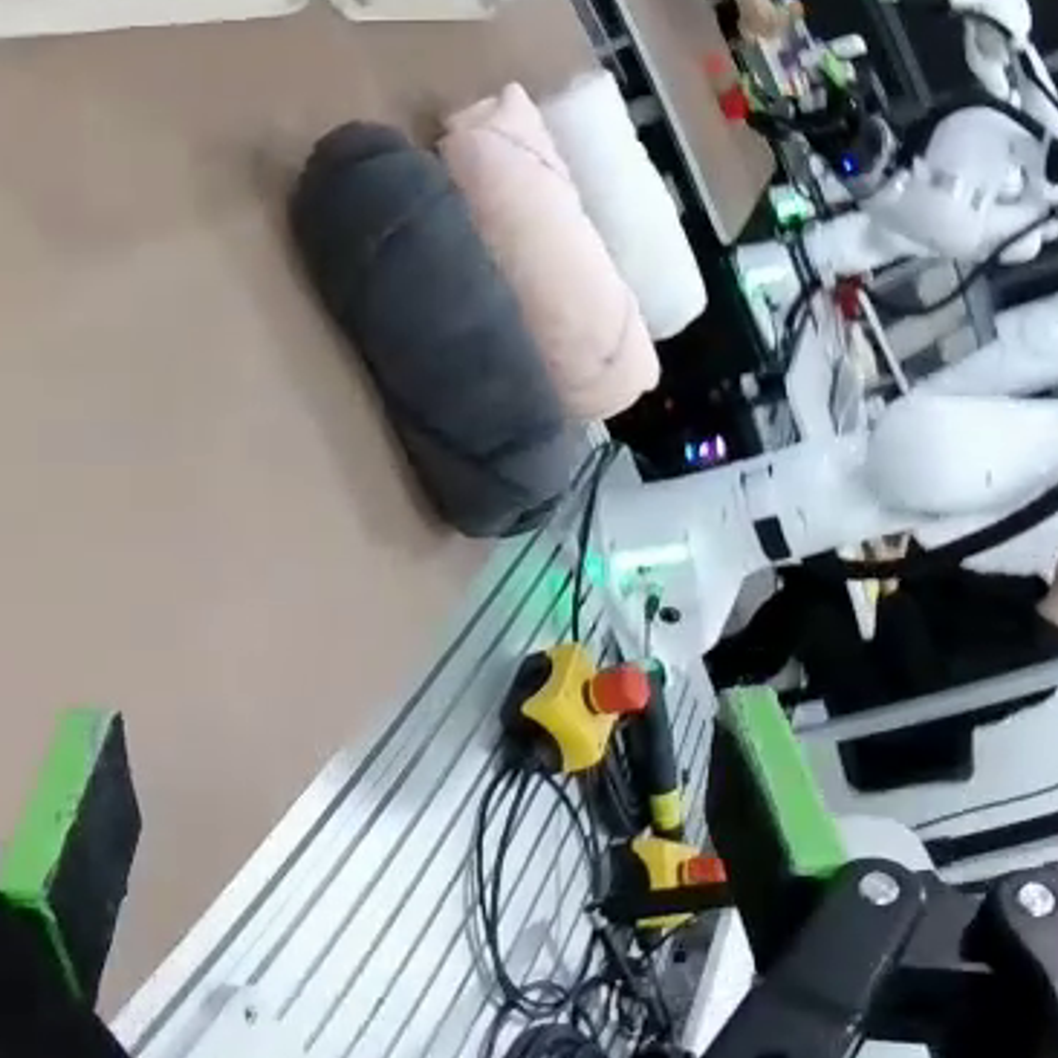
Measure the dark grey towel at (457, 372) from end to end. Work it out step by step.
True span ≈ 20.7 cm
Edge pixels: (329, 133), (537, 520)
Apparent span = √((537 − 329)² + (520 − 133)²) = 439 px
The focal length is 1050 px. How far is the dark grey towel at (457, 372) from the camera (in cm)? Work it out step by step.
Depth = focal length × true span ÷ apparent span = 1050 × 20.7 ÷ 439 = 49.5 cm
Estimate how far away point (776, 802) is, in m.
0.114
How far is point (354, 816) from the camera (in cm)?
62.0
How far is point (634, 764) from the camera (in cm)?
91.4
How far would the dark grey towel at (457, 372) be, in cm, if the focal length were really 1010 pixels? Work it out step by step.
Depth = focal length × true span ÷ apparent span = 1010 × 20.7 ÷ 439 = 47.6 cm
